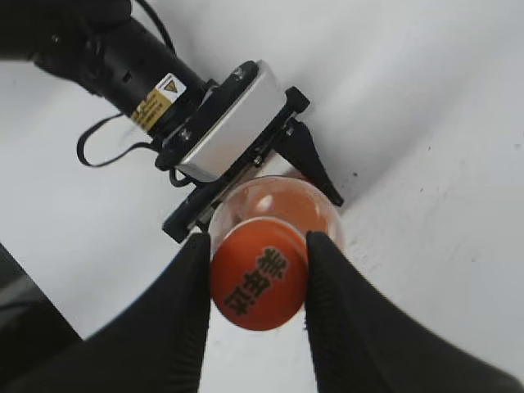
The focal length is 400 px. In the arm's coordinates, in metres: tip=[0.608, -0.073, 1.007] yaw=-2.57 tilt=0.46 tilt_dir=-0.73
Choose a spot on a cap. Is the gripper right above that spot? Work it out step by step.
Cap: at (259, 274)
Going straight down, the gripper lands at: (259, 265)
Gap right in the picture ≈ 0.001 m
Gap up in the picture ≈ -0.001 m
Picture right, in the arm's axes = (cos(yaw), sin(yaw)) = (cos(-2.57), sin(-2.57)) = (-0.841, -0.541)
Picture up, in the arm's axes = (-sin(yaw), cos(yaw)) = (0.541, -0.841)
Move = gap right × picture right + gap up × picture up = 0.001 × (-0.841, -0.541) + (-0.001) × (0.541, -0.841) = (-0.001, 0.000) m
New position = tip + move = (0.608, -0.073) + (-0.001, 0.000) = (0.607, -0.073) m
Length of the move = √((-0.001)² + 0.000²) = 0.001 m
Lined up (within 0.02 m)? 0.001 < 0.02, so yes
